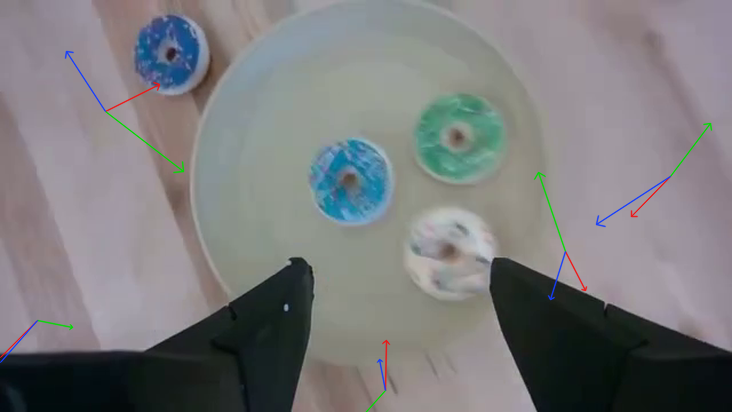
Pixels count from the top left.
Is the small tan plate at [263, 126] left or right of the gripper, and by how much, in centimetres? 7 centimetres to the left
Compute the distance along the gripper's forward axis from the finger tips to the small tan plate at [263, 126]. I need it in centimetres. 13 centimetres
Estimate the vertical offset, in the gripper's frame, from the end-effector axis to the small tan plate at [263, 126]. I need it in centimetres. 2 centimetres up
